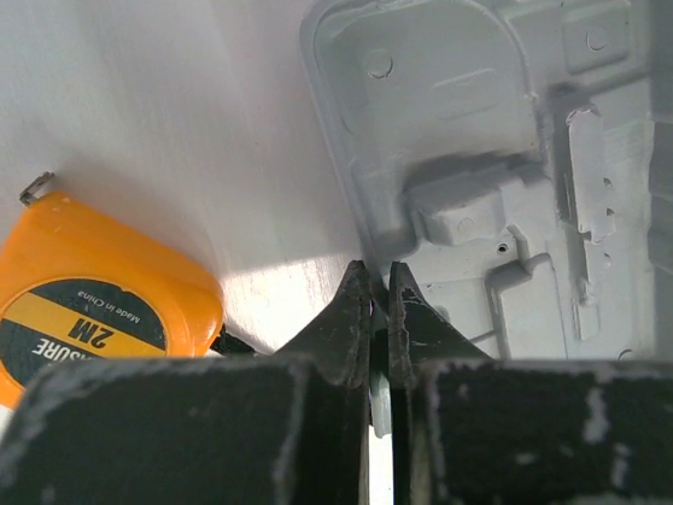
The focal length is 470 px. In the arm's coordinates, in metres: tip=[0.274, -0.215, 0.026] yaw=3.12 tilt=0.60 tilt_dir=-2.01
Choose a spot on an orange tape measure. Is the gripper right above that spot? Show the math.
Orange tape measure: pixel (97, 300)
Spot straight below the gripper: (374, 261)
Error right in the picture ≈ -0.079 m
Error up in the picture ≈ 0.005 m, after correcting for the viewing angle (in raw pixels, the point is below the landing spot)
Picture right, in the arm's axes = (cos(yaw), sin(yaw)) = (cos(3.12), sin(3.12)) = (-1.000, 0.022)
Picture up, in the arm's axes = (-sin(yaw), cos(yaw)) = (-0.022, -1.000)
Move = error right × picture right + error up × picture up = -0.079 × (-1.000, 0.022) + 0.005 × (-0.022, -1.000) = (0.079, -0.007) m
Target = tip + move = (0.274, -0.215) + (0.079, -0.007) = (0.353, -0.222) m
Length of the move = √(0.079² + (-0.007)²) = 0.079 m
Lined up (within 0.02 m)? 0.079 ≥ 0.02, so no
